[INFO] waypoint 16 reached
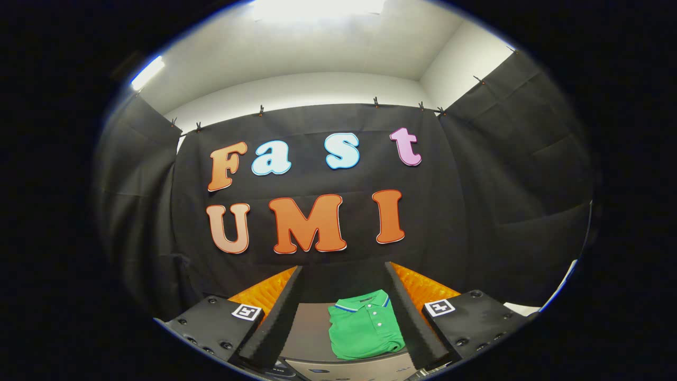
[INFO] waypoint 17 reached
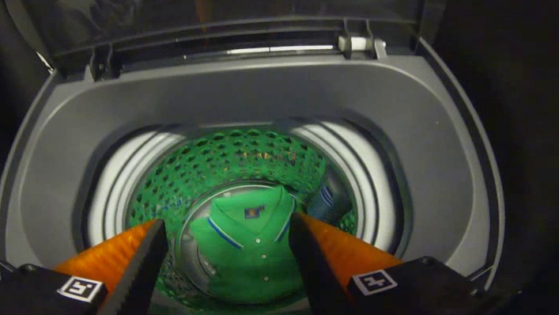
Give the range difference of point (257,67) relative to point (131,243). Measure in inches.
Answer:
3.7
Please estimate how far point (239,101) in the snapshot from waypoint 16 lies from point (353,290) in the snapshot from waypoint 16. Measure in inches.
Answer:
83.4
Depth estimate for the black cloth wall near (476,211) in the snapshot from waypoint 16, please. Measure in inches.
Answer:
35.2
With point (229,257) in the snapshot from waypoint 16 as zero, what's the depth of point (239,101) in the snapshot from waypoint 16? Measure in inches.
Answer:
18.9
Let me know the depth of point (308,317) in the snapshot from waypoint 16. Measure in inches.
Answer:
18.5
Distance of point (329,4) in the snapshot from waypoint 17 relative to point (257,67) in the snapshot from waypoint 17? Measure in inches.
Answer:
4.3
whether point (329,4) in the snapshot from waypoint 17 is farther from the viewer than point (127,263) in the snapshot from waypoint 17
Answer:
yes
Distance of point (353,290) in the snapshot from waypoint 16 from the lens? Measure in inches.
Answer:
32.2
